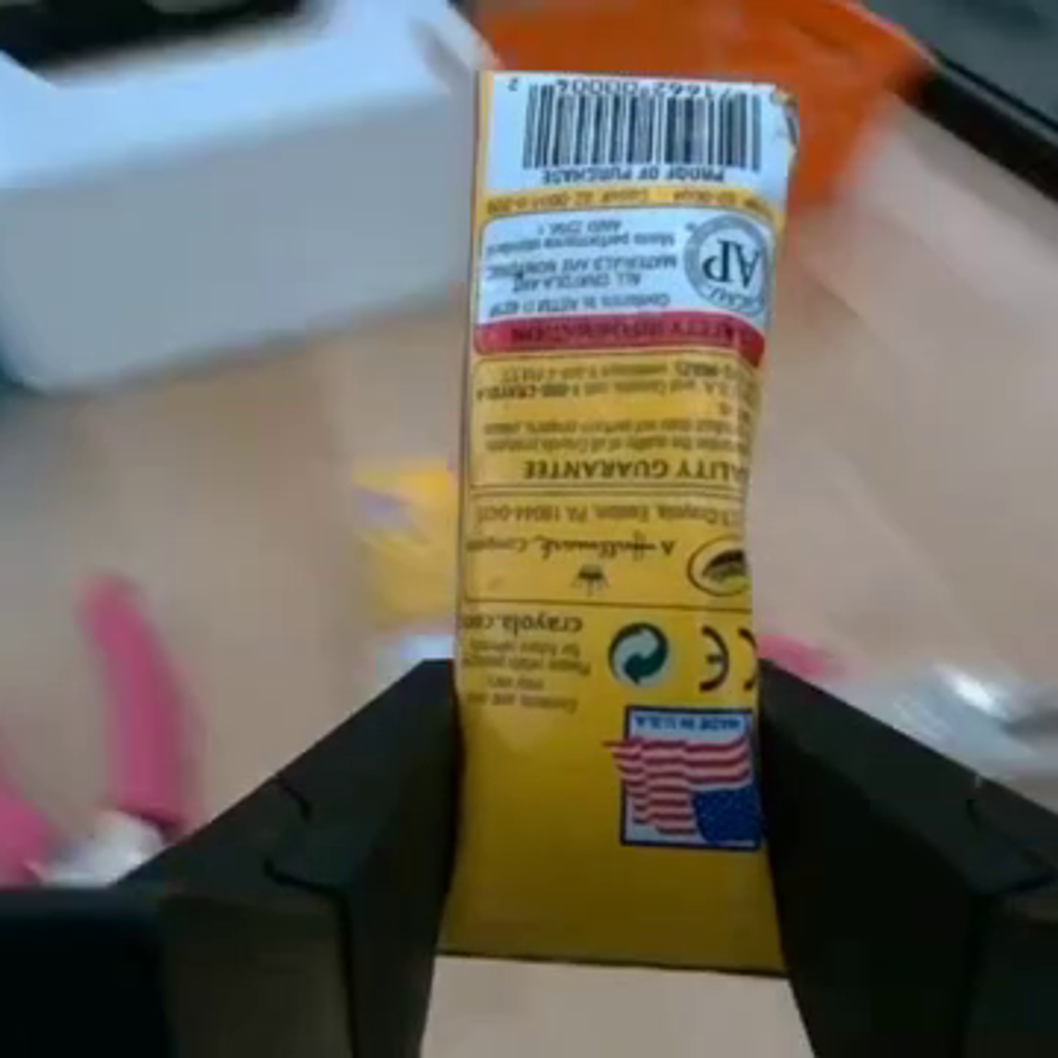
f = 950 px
The object referred to as the yellow packet is roughly 8.7 cm long.
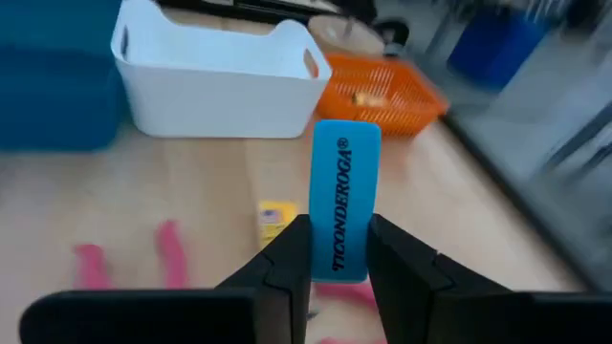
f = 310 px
The object referred to as the blue eraser is roughly 5.1 cm long.
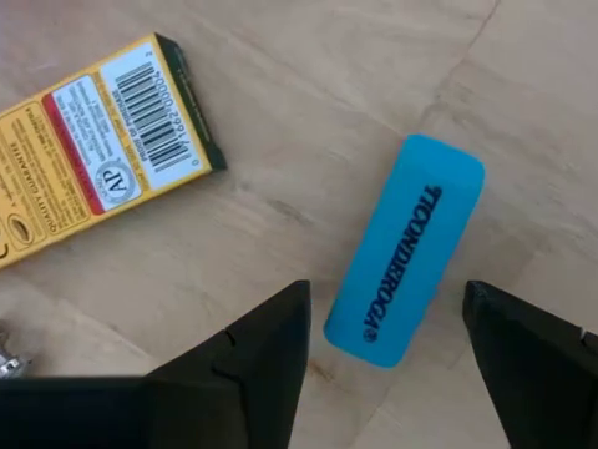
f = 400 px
The object referred to as the light-blue eraser is roughly 5.7 cm long.
